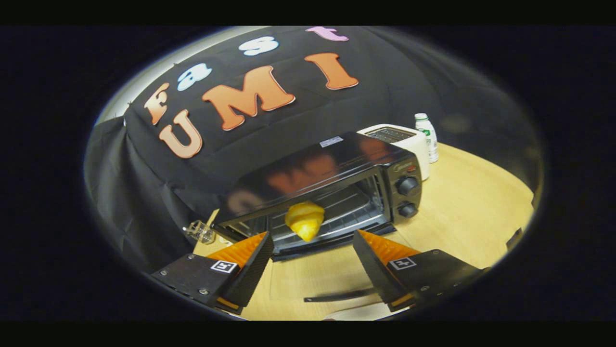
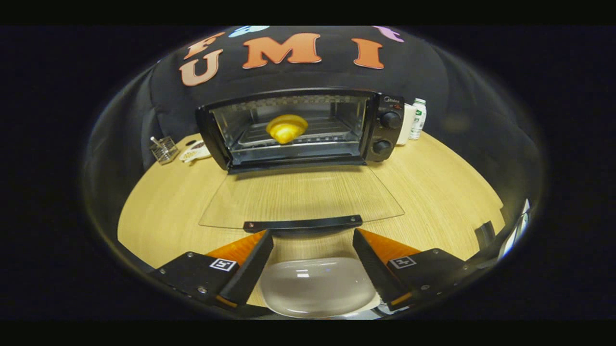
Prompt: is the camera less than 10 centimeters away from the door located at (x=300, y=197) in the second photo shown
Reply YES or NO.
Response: NO

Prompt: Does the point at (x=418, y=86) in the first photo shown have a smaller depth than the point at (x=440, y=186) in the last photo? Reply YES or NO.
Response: NO

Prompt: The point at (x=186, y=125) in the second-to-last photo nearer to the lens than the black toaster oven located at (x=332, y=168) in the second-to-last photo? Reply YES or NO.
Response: NO

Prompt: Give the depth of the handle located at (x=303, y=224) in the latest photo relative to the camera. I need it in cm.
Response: 18.0 centimeters

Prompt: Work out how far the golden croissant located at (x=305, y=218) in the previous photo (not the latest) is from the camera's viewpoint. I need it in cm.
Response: 28.9 centimeters

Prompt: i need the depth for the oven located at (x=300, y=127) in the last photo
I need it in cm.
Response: 29.2 centimeters

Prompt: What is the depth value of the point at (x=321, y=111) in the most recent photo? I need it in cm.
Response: 43.0 centimeters

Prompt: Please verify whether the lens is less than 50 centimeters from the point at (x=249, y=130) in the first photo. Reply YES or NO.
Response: NO

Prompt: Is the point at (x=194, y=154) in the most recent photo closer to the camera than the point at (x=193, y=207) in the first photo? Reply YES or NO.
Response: YES

